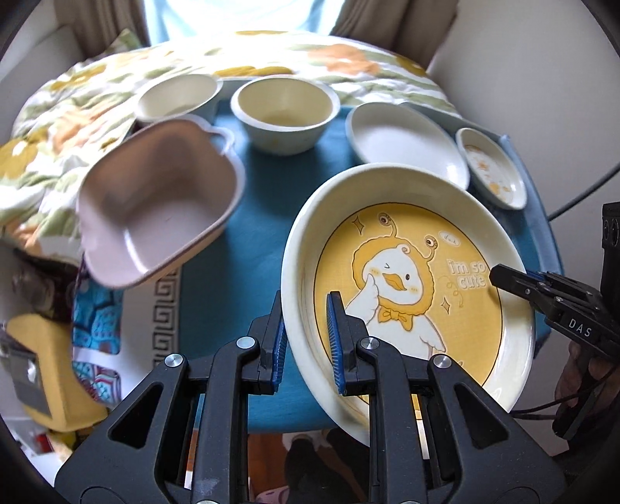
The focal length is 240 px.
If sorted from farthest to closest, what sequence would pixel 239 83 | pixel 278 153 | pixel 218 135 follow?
pixel 239 83, pixel 278 153, pixel 218 135

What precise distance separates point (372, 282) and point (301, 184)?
0.147 m

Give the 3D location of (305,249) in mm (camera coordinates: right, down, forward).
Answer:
(-2, 6, 125)

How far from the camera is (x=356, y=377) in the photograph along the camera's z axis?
0.218ft

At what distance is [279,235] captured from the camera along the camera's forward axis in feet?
0.732

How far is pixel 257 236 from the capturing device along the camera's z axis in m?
0.220

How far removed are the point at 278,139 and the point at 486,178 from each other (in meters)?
0.350

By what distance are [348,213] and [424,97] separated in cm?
88.8

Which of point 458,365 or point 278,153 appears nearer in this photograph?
point 458,365

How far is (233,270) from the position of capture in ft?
0.663

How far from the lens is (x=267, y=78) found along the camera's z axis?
0.240 meters

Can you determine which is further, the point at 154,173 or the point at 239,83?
the point at 239,83

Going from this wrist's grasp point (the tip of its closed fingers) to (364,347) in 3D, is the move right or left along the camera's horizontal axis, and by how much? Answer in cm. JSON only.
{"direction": "right", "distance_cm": 1.9}

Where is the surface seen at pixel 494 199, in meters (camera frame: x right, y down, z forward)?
(0.280, -0.058, 0.277)

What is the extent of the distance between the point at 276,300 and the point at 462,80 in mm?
1263

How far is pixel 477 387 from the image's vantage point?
0.049 meters

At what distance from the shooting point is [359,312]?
0.427ft

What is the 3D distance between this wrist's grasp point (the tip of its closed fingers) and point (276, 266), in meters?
0.086

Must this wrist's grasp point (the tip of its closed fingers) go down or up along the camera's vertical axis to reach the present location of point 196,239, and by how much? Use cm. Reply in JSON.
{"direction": "up", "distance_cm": 3.3}

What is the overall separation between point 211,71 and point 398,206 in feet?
2.549

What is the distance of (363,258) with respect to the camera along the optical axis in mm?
147

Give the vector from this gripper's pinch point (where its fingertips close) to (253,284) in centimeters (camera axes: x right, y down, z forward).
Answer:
(-4.8, 0.5, 7.0)

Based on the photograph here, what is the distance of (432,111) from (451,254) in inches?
11.25

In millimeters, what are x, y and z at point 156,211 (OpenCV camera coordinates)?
(-157, -27, 210)

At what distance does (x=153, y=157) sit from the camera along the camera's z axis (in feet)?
0.652

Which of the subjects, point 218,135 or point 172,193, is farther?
point 172,193

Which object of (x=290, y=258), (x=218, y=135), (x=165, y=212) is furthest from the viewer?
(x=165, y=212)
